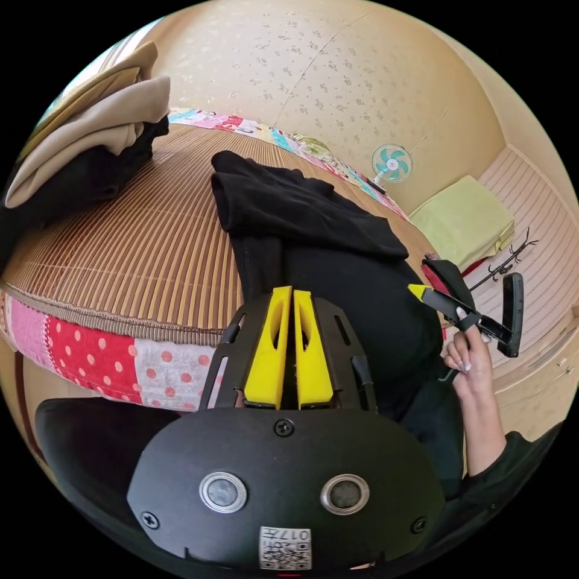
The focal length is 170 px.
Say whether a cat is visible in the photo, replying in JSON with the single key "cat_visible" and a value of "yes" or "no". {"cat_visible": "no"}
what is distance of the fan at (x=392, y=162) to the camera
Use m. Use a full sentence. Seen from the camera, the fan at (x=392, y=162) lies at a depth of 1.066m.
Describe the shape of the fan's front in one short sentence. The fan's front is round.
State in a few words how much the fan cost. Can't tell from the photo.
